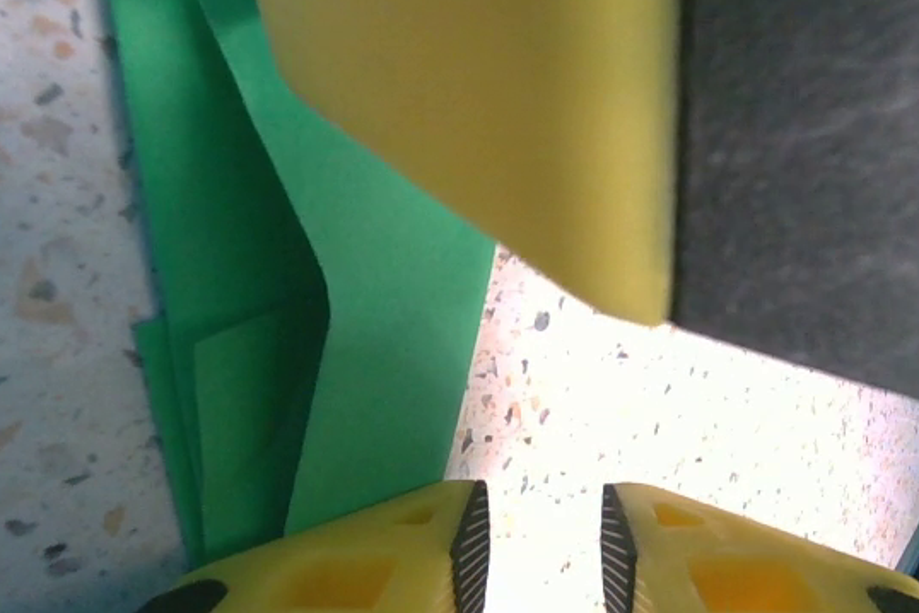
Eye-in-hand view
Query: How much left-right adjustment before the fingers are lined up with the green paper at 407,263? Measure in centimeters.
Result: 1.7 to the left
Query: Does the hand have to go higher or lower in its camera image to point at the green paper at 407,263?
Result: up
